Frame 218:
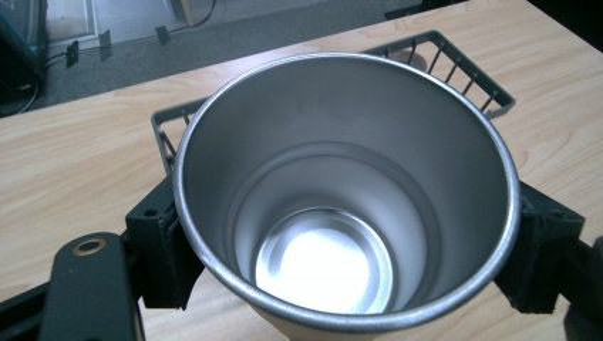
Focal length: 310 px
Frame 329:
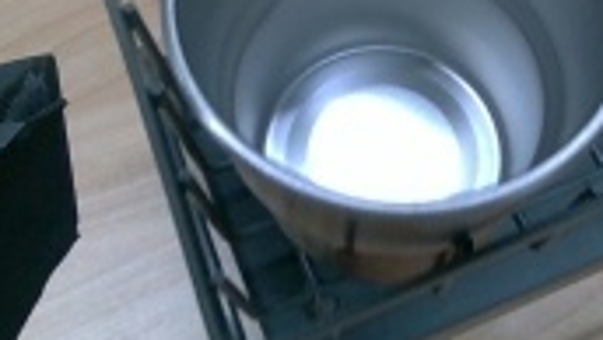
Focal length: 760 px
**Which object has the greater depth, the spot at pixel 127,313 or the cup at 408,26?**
the spot at pixel 127,313

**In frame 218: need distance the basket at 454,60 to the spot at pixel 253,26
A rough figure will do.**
about 55 inches

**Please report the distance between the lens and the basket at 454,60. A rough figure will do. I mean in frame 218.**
about 9 inches

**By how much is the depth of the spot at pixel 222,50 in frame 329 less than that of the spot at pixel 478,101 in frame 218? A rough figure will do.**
8 inches

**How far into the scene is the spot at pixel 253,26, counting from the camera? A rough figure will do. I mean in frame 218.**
about 57 inches

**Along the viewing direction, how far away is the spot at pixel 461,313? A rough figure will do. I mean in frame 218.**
about 9 inches

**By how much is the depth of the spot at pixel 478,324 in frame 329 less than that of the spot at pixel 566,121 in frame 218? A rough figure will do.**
4 inches

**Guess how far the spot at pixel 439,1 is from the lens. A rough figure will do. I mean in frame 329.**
about 7 inches

